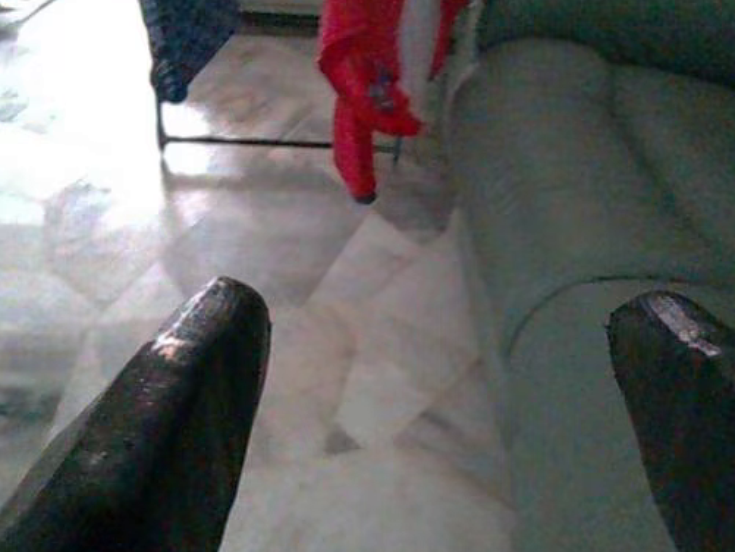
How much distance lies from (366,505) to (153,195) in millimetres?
818

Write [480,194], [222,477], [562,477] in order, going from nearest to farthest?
[222,477] → [562,477] → [480,194]

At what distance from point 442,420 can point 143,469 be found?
912 millimetres

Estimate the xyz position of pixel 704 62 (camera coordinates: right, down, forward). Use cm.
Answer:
(55.4, -35.1, 94.9)

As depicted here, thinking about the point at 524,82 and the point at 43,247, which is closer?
the point at 524,82

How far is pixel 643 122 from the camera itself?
844 mm

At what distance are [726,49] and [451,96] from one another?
1.478 ft

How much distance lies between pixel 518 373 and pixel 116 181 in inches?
41.13

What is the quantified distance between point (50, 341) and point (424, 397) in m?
0.62

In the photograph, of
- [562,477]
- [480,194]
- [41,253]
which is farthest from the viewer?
[41,253]

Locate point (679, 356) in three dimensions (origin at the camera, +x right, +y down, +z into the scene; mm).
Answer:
(42, 11, 78)

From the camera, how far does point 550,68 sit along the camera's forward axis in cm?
86.6

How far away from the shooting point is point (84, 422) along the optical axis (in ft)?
0.21

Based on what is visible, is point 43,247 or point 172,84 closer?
point 172,84

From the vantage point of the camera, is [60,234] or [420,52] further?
[60,234]

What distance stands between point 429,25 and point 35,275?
2.674ft

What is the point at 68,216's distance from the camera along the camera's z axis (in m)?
1.23

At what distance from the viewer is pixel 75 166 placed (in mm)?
1355

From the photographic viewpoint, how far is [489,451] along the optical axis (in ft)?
2.96

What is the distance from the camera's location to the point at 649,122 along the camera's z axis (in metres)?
0.84

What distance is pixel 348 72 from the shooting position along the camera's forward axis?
82.6 centimetres

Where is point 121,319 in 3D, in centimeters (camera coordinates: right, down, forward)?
(-42.3, 7.5, 103.6)

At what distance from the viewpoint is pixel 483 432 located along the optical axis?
3.036 feet
